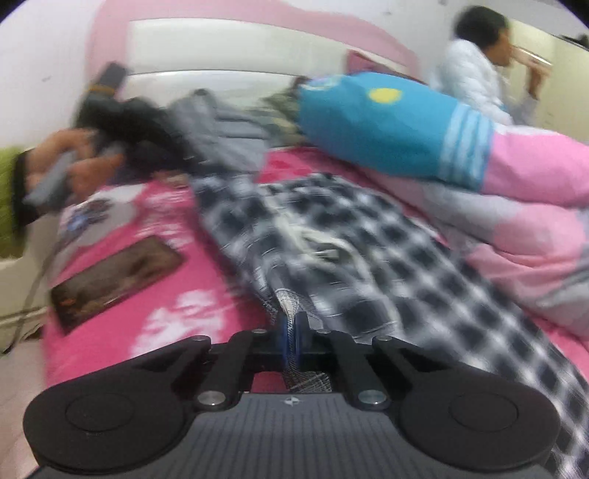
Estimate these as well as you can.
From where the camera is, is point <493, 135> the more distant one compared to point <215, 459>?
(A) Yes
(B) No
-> A
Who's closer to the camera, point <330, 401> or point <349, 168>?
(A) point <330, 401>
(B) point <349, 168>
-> A
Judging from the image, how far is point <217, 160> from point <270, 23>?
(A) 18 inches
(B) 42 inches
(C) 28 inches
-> C
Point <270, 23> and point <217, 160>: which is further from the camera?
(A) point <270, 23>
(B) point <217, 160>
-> A
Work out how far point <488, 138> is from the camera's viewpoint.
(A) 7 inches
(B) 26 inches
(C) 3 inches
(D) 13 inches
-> D
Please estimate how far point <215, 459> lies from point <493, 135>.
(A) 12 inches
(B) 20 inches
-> B
